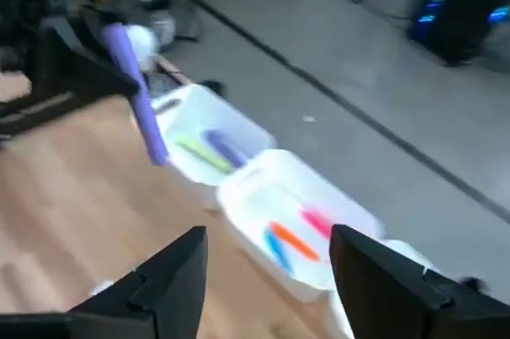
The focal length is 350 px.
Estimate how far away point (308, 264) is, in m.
0.497
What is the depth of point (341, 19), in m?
2.710
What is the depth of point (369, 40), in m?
2.557
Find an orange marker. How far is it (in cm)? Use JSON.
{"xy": [284, 234], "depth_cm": 52.5}
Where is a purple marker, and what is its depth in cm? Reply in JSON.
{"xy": [118, 42], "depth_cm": 28.6}
